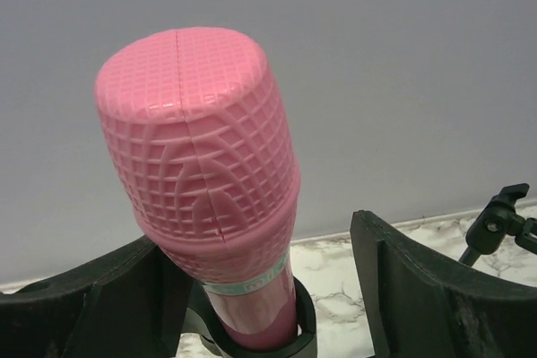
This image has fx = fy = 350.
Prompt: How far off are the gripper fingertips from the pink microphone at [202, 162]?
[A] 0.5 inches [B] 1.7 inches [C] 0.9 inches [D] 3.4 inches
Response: [D]

